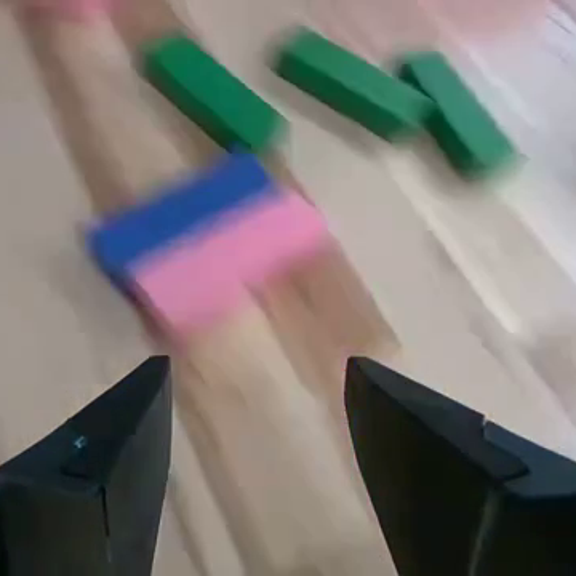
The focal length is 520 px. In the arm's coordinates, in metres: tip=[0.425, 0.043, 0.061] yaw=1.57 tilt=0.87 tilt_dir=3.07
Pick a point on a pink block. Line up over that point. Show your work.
Pink block: pixel (205, 240)
Going straight down, the gripper lands at: (239, 449)
Error right in the image ≈ -0.013 m
Error up in the image ≈ 0.071 m
Image right, in the arm's axes = (cos(yaw), sin(yaw)) = (cos(1.57), sin(1.57)) = (0.001, 1.000)
Image up, in the arm's axes = (-sin(yaw), cos(yaw)) = (-1.000, 0.001)
Move = error right × image right + error up × image up = -0.013 × (0.001, 1.000) + 0.071 × (-1.000, 0.001) = (-0.071, -0.013) m
Target = tip + move = (0.425, 0.043) + (-0.071, -0.013) = (0.354, 0.030) m
Distance to move = √((-0.071)² + (-0.013)²) = 0.072 m
Already lined up (within 0.02 m)? 0.072 ≥ 0.02, so no
